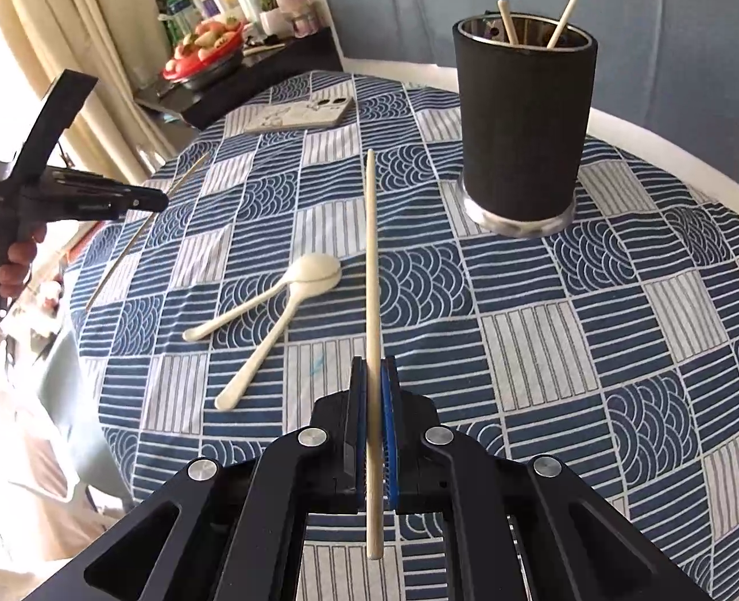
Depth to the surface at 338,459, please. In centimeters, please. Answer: 7.8 cm
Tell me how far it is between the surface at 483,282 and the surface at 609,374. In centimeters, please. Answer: 12.0 cm
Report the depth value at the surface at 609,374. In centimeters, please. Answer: 20.0 cm
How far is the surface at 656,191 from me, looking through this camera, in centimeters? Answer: 26.6 cm
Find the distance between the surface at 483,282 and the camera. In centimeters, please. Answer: 26.1 cm
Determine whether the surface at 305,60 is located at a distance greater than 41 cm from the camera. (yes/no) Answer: Yes
